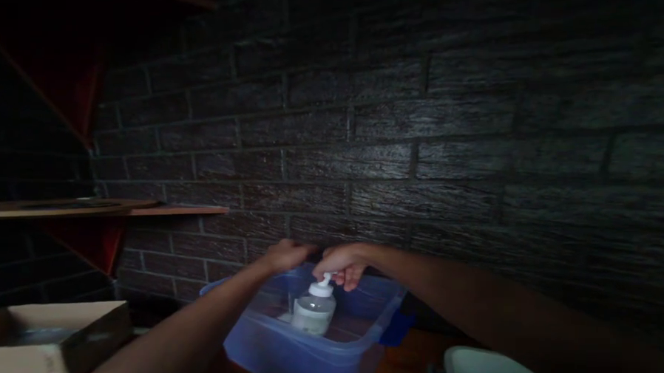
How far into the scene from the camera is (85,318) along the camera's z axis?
58.0 cm

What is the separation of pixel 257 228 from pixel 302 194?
0.195m

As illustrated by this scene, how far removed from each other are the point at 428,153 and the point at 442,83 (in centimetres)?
16.9

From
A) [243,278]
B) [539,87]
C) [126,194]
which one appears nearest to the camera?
[243,278]

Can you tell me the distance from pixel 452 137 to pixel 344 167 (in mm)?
234

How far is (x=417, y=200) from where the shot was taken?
1.644ft

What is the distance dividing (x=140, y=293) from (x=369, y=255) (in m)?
1.137

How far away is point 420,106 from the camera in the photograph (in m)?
0.502

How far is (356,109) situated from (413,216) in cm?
33.5

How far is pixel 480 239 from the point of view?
452 mm

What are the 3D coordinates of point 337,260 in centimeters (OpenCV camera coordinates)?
(0.8, 14.9, 33.3)

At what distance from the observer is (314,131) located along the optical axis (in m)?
0.588

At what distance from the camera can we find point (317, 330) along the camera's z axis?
349 mm

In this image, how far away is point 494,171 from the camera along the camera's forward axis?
0.450 m

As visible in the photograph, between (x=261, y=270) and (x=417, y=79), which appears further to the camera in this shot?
(x=417, y=79)

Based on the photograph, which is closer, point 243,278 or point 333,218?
point 243,278

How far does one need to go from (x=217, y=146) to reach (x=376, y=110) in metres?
0.442

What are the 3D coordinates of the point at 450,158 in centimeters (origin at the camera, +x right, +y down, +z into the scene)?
(23.8, -7.2, 47.8)

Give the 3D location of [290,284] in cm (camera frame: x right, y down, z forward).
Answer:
(-10.7, 33.1, 55.3)

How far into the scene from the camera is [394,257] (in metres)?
0.257

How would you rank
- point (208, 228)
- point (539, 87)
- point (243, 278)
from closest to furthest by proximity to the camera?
1. point (243, 278)
2. point (539, 87)
3. point (208, 228)

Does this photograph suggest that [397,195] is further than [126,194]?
No

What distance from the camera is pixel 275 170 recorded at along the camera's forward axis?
62.7 centimetres
